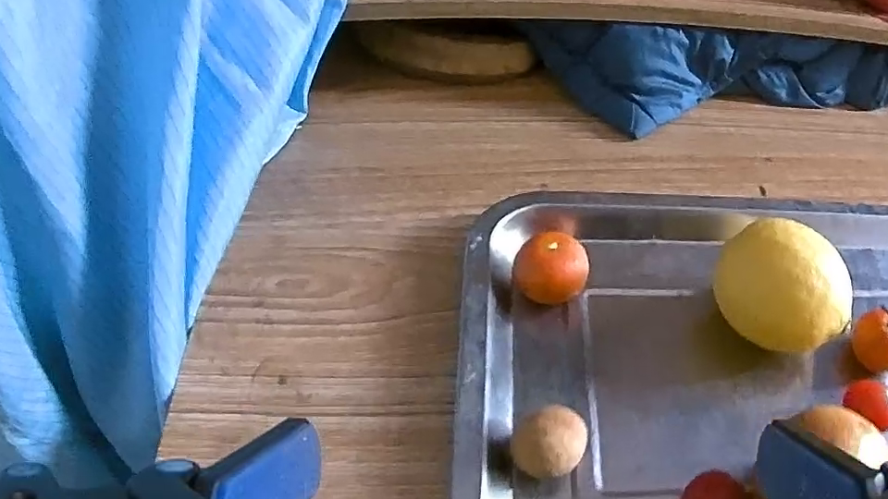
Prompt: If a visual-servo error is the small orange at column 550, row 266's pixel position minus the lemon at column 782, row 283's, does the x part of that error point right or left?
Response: left

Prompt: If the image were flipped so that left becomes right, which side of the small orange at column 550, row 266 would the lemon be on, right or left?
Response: left

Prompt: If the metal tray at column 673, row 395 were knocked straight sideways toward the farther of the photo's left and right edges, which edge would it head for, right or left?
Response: left

